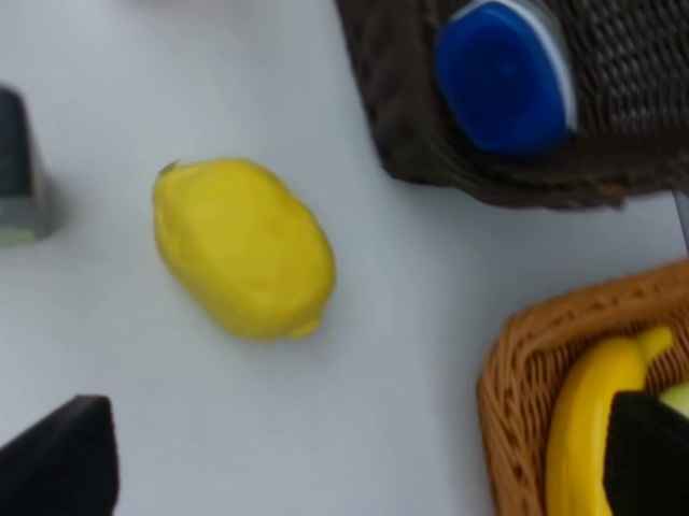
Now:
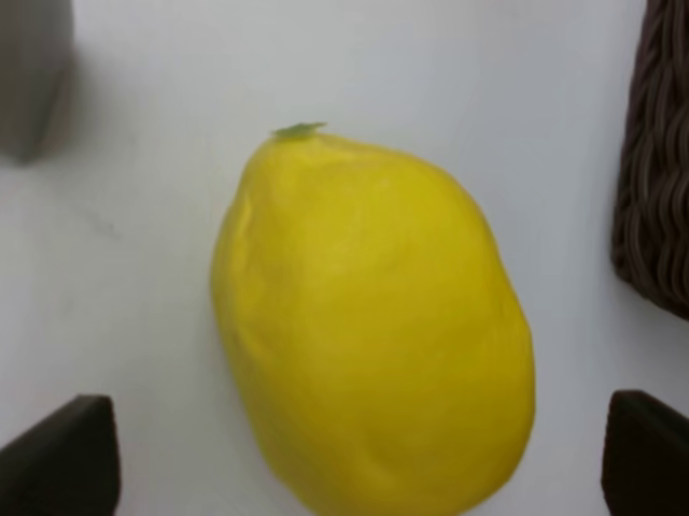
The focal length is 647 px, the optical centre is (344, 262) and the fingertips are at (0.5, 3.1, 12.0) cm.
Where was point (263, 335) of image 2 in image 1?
[187, 258]
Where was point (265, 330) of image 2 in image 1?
[187, 255]
